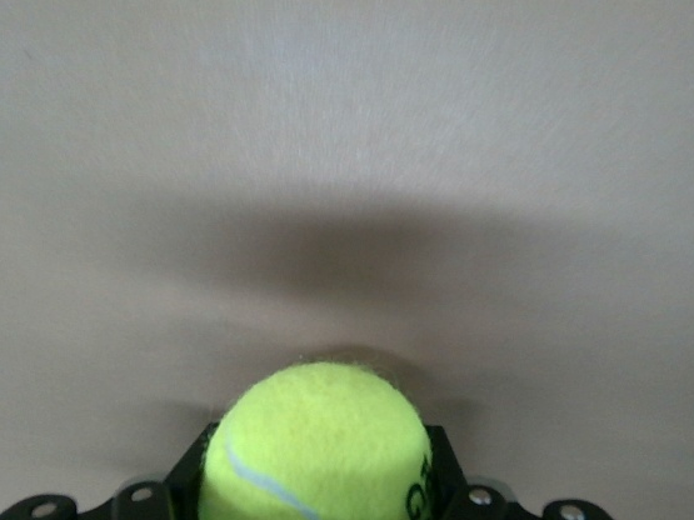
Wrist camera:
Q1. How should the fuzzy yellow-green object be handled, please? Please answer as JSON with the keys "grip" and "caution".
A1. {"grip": "hold it evenly from both sides with moderate pressure", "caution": "it is round and may roll away if released on an uneven surface"}

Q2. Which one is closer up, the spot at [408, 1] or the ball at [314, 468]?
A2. The ball at [314, 468].

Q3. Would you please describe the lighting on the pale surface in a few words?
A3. Dim and soft, with blurry shadows.

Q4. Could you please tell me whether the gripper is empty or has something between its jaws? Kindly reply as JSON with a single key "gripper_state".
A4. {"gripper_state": "holding something"}

